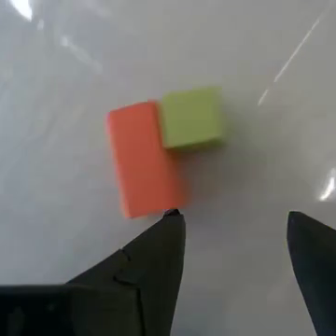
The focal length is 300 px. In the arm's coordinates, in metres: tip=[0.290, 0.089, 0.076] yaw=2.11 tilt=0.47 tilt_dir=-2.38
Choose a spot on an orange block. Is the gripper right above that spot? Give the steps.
Orange block: at (143, 162)
Spot straight below the gripper: (240, 215)
Gap right in the picture ≈ -0.050 m
Gap up in the picture ≈ 0.029 m
Picture right, in the arm's axes = (cos(yaw), sin(yaw)) = (cos(2.11), sin(2.11)) = (-0.513, 0.858)
Picture up, in the arm's axes = (-sin(yaw), cos(yaw)) = (-0.858, -0.513)
Move = gap right × picture right + gap up × picture up = -0.050 × (-0.513, 0.858) + 0.029 × (-0.858, -0.513) = (0.001, -0.058) m
Goal = tip + move = (0.290, 0.089) + (0.001, -0.058) = (0.291, 0.031) m
Length of the move = √(0.001² + (-0.058)²) = 0.058 m
Lined up (within 0.02 m)? 0.058 ≥ 0.02, so no
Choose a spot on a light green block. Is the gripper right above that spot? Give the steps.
Light green block: at (191, 119)
Spot straight below the gripper: (240, 215)
Gap right in the picture ≈ -0.024 m
Gap up in the picture ≈ 0.051 m
Picture right, in the arm's axes = (cos(yaw), sin(yaw)) = (cos(2.11), sin(2.11)) = (-0.513, 0.858)
Picture up, in the arm's axes = (-sin(yaw), cos(yaw)) = (-0.858, -0.513)
Move = gap right × picture right + gap up × picture up = -0.024 × (-0.513, 0.858) + 0.051 × (-0.858, -0.513) = (-0.031, -0.047) m
Goal = tip + move = (0.290, 0.089) + (-0.031, -0.047) = (0.259, 0.042) m
Length of the move = √((-0.031)² + (-0.047)²) = 0.056 m
Lined up (within 0.02 m)? 0.056 ≥ 0.02, so no
